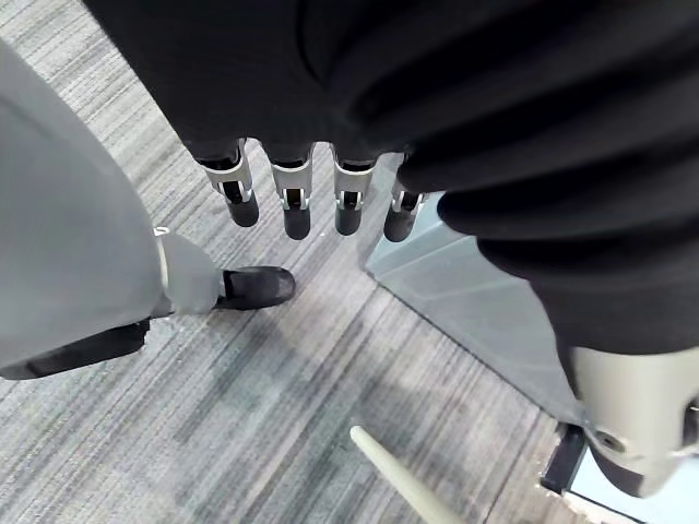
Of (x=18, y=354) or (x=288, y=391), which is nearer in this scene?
(x=18, y=354)

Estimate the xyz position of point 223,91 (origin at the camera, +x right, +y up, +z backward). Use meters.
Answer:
(-0.028, 0.038, -0.068)

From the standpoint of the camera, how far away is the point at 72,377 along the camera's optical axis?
48.8 cm

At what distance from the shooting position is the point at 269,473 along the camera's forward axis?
1.716ft

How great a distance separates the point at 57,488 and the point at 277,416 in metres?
0.314

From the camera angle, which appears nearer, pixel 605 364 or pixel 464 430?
pixel 605 364

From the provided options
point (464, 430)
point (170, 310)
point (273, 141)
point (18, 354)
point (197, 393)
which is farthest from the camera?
point (464, 430)

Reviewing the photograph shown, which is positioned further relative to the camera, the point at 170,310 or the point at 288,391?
the point at 288,391

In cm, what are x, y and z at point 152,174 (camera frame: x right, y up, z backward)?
(-34.2, 16.8, -55.2)

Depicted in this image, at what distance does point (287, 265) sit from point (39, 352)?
451 mm

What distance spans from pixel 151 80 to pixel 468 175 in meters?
0.066

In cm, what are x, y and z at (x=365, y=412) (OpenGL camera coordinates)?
(1.4, -23.9, -57.4)

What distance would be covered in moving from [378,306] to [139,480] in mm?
453

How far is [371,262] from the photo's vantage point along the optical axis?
0.594m

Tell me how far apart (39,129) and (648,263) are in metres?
0.158

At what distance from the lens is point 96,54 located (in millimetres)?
571

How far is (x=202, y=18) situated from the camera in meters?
0.052

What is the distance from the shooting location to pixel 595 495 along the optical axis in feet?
1.884

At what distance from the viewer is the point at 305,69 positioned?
0.199 feet

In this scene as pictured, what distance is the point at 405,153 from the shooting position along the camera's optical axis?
74 millimetres

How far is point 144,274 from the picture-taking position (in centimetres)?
18.0

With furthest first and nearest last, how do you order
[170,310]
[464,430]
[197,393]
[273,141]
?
[464,430]
[197,393]
[170,310]
[273,141]

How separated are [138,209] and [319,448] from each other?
19.64 inches
